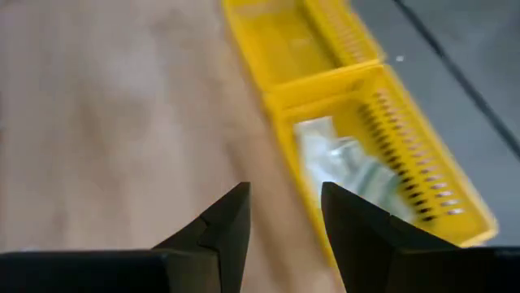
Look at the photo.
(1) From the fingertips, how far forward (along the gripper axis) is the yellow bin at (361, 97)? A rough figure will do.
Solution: roughly 15 centimetres
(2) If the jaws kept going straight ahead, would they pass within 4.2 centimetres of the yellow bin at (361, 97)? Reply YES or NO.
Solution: NO
